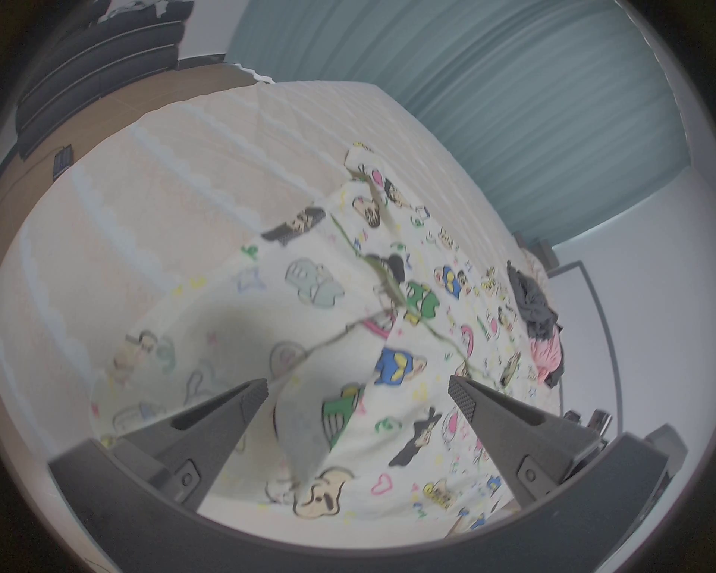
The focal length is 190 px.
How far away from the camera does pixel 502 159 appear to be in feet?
3.346

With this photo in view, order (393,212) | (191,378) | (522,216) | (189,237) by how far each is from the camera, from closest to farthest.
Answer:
(191,378), (189,237), (393,212), (522,216)

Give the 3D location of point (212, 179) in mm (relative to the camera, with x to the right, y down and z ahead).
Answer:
(-125, -92, 130)

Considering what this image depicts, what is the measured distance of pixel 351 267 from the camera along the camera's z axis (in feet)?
0.566

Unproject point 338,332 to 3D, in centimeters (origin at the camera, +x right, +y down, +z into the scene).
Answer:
(-1.4, 3.5, 14.2)

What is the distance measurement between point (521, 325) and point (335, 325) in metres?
0.645

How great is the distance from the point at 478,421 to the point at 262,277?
0.147 meters

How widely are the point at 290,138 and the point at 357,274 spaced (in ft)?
0.670

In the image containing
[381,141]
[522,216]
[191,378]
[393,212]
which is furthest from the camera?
[522,216]

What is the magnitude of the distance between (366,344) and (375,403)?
48mm

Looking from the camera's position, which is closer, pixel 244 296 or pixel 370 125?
pixel 244 296

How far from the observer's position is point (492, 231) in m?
0.651

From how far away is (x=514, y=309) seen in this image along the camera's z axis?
490mm

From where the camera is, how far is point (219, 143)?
146 mm

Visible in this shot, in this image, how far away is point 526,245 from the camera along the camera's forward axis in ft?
4.849

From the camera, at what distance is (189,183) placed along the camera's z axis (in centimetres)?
11.7

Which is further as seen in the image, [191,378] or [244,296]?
[244,296]

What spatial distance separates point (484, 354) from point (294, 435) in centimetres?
28.1

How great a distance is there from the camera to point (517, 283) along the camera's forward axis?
53.8 cm

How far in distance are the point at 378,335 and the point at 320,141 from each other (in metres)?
0.272

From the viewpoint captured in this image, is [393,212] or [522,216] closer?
[393,212]

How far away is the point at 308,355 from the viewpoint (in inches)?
4.88

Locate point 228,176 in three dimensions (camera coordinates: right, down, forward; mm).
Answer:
(-116, -99, 141)
